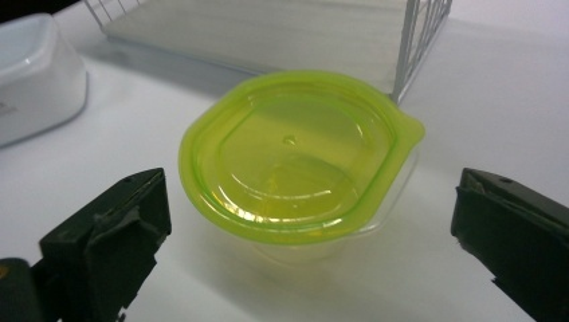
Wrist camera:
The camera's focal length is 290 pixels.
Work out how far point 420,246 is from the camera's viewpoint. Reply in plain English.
The depth of point 420,246 is 16.1 centimetres.
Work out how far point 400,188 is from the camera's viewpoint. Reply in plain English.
The depth of point 400,188 is 18.0 centimetres.
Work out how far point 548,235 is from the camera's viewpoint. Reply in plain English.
The depth of point 548,235 is 6.1 centimetres.
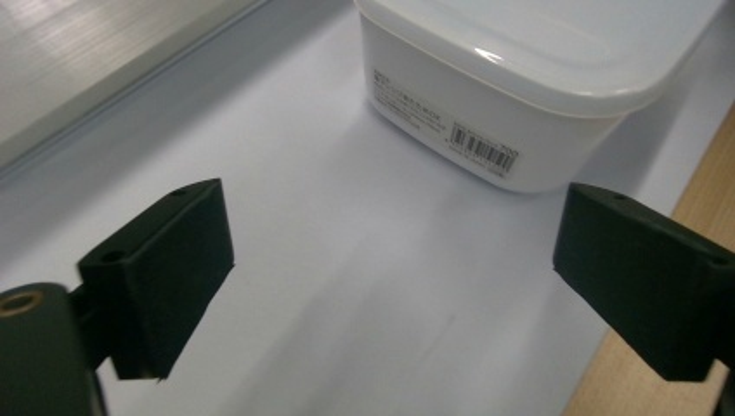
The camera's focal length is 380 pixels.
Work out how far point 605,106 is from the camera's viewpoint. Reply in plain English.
The depth of point 605,106 is 10.5 centimetres.
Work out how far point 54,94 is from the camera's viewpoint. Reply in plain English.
The depth of point 54,94 is 17.6 centimetres.
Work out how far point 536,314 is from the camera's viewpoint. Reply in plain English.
The depth of point 536,314 is 13.7 centimetres.
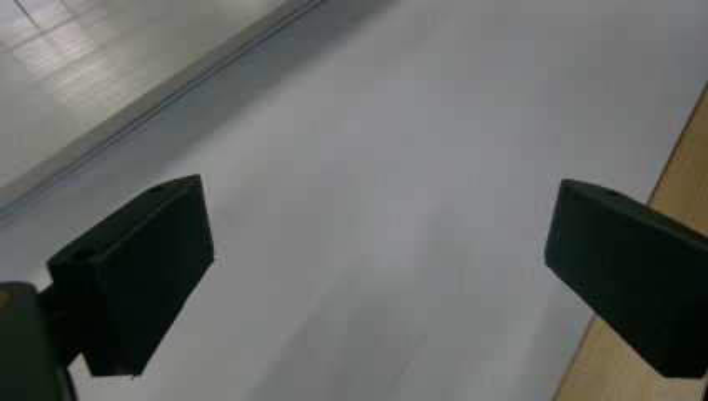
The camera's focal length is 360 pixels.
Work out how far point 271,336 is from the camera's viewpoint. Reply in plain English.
The depth of point 271,336 is 13.9 centimetres.
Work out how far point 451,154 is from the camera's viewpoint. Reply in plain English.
The depth of point 451,154 is 18.5 centimetres.
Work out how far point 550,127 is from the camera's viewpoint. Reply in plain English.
The depth of point 550,127 is 19.2 centimetres.
